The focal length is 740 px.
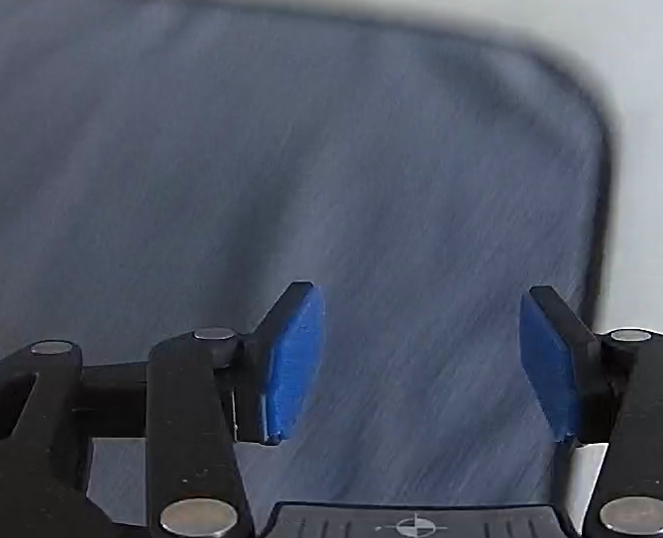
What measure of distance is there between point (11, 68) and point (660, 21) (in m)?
0.29

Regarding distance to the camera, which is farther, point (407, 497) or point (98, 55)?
point (98, 55)

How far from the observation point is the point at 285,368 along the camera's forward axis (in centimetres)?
11.1

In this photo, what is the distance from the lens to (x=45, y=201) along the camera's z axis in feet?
0.91

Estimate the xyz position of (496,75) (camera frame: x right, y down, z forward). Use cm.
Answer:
(6.4, -7.5, 27.9)

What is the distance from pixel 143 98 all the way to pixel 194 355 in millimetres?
220

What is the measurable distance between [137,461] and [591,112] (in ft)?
0.67

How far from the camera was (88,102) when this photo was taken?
29.8 centimetres

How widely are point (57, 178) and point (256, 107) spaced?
85mm

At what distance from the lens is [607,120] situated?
268 mm

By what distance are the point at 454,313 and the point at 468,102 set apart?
87 mm

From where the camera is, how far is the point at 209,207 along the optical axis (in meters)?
0.27

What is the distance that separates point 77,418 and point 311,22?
24.8cm

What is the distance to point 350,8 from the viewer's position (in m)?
0.31

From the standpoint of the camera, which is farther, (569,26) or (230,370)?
(569,26)

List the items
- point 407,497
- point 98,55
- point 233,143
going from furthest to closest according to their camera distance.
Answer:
point 98,55 → point 233,143 → point 407,497

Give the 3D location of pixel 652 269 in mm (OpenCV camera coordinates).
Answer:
(109, 3, 239)

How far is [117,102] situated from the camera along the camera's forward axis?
295 mm

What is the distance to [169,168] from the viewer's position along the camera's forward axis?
27.7 cm

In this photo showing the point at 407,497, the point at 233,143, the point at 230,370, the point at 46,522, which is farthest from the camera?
the point at 233,143

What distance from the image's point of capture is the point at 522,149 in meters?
0.26

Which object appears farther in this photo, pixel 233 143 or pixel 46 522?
pixel 233 143

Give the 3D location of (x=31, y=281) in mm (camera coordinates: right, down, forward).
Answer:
(-111, 8, 261)
